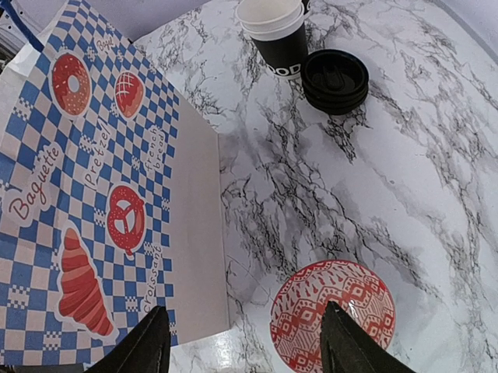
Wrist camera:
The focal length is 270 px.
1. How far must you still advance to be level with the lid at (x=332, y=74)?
0.298 metres
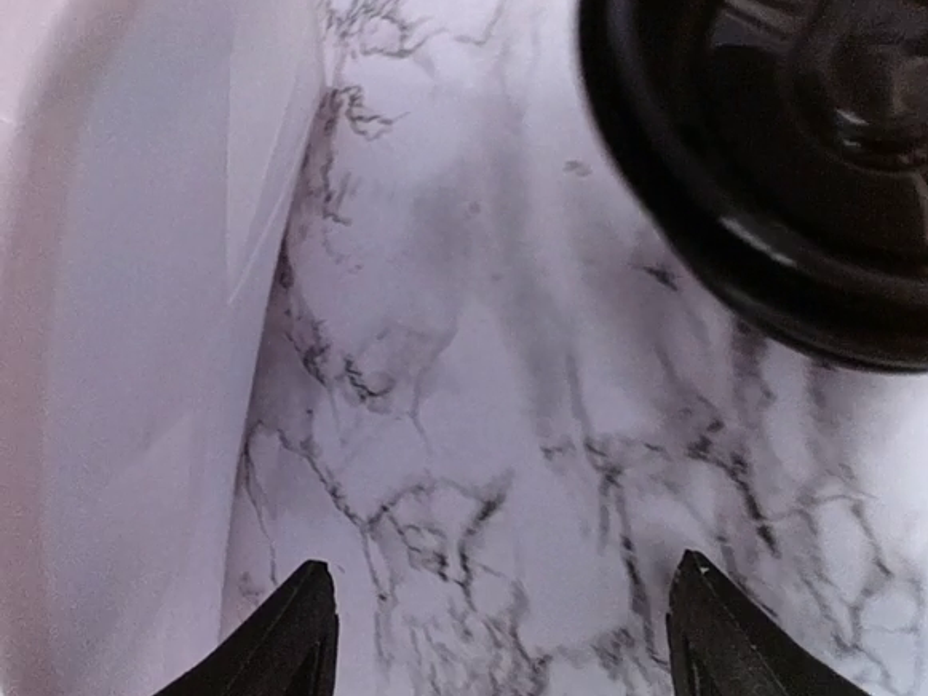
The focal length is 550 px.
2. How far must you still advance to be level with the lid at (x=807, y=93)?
0.013 metres
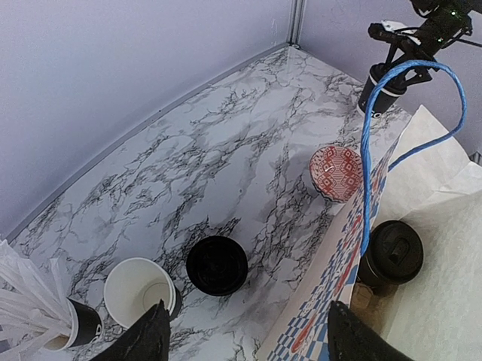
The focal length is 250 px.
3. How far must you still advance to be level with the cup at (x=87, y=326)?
0.107 metres
